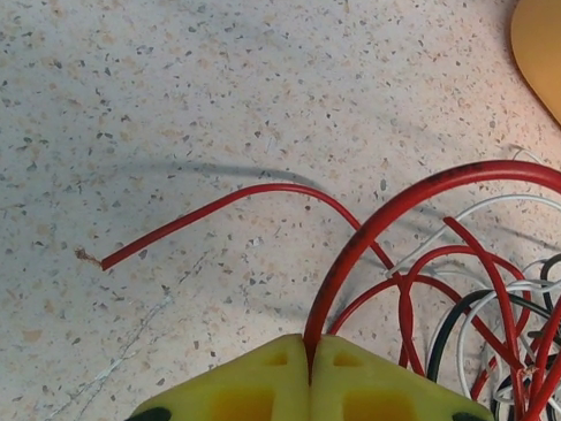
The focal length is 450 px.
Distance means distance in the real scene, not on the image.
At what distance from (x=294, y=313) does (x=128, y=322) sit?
6.3 centimetres

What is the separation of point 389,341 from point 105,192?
0.132 m

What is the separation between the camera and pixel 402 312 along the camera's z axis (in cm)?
19.3

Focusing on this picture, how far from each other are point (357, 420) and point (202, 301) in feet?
0.360

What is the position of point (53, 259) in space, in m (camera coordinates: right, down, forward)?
(-0.078, 0.017, 0.158)

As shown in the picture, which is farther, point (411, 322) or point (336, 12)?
point (336, 12)

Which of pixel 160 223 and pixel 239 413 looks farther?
pixel 160 223

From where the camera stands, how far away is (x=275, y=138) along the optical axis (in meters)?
0.195

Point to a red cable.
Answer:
(476, 169)

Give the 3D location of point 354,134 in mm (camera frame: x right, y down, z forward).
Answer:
(35, -36, 209)

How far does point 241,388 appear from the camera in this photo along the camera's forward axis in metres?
0.071

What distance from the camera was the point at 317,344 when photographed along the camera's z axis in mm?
85

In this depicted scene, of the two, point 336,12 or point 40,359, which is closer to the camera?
point 40,359

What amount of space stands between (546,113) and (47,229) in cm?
26.9

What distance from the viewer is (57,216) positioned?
0.160 metres

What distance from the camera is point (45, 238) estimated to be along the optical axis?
0.518ft

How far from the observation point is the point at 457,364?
0.199 metres

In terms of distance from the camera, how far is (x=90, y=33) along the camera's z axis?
17.5 centimetres
